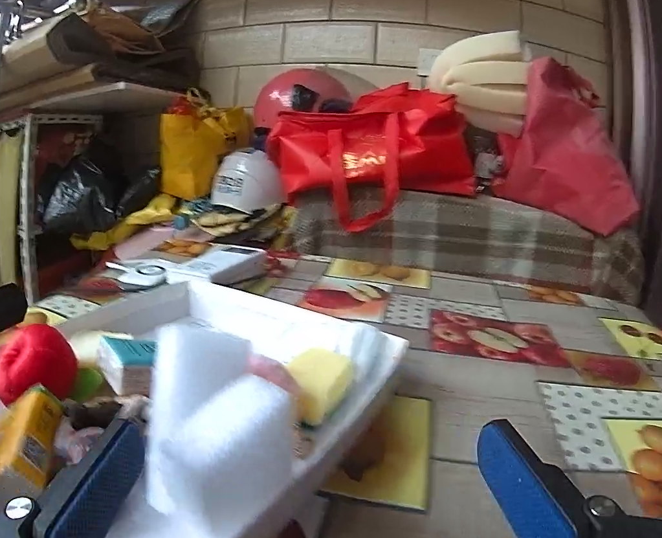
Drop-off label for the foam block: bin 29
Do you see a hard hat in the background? Yes, there is one.
What's the camera depth reading for the spot at (444, 515)? Approximately 0.187 metres.
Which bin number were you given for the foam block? Bin 29.
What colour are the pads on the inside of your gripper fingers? The pads on my gripper fingers are blue.
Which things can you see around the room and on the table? I can see a shallow box holding foam pieces and small items, a table cover with fruit pictures, several bags, a helmet and a plaid cover.
